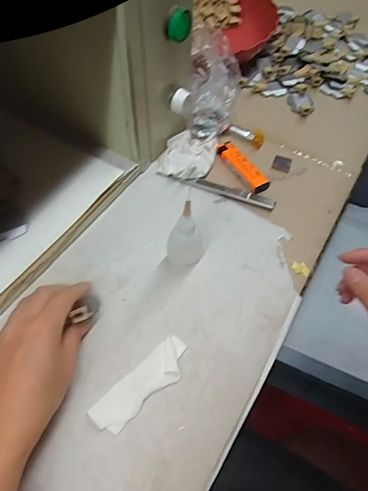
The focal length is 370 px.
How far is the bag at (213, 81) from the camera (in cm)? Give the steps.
Edges: (209, 27), (204, 137)
Real size: about 13.7 cm
Size in the image = sqrt((209 - 204)^2 + (137 - 27)^2) = 110 px
Depth = focal length * real size / size in the image = 370 * 13.7 / 110 = 46.1 cm
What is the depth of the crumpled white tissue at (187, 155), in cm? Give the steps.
Edges: (161, 154), (212, 166)
Real size: about 6.3 cm
Size in the image = sqrt((212 - 161)^2 + (166 - 154)^2) = 52 px
Depth = focal length * real size / size in the image = 370 * 6.3 / 52 = 44.8 cm
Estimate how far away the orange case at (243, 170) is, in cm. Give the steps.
Edges: (219, 144), (265, 190)
Real size: about 7.8 cm
Size in the image = sqrt((265 - 219)^2 + (190 - 144)^2) = 65 px
Depth = focal length * real size / size in the image = 370 * 7.8 / 65 = 44.4 cm
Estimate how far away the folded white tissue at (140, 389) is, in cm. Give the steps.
Edges: (97, 427), (186, 346)
Real size: about 9.9 cm
Size in the image = sqrt((186 - 97)^2 + (427 - 346)^2) = 120 px
Depth = focal length * real size / size in the image = 370 * 9.9 / 120 = 30.5 cm
